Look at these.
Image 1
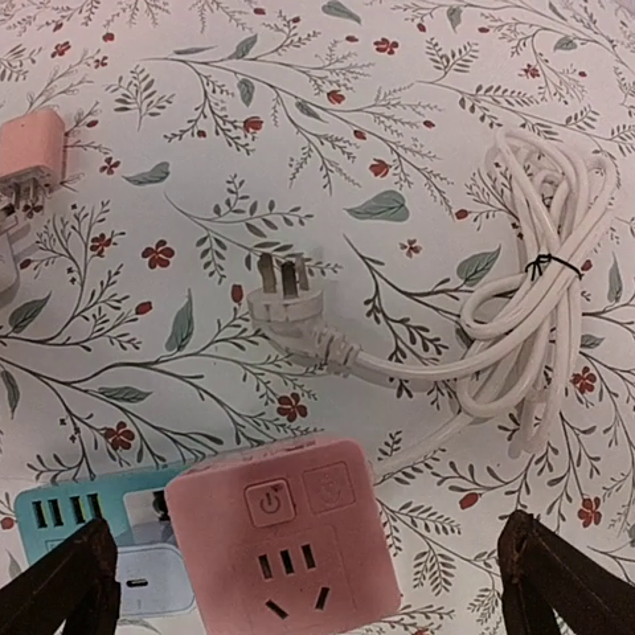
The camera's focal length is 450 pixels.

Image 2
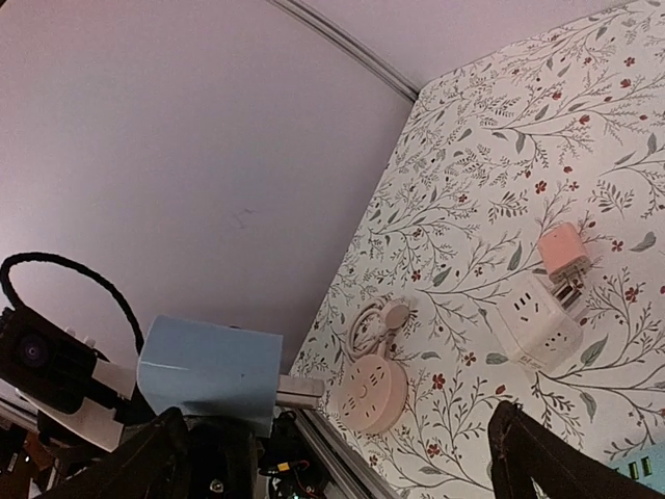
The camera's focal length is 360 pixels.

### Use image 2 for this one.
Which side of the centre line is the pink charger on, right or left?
Right.

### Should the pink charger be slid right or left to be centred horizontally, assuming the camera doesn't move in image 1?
Right.

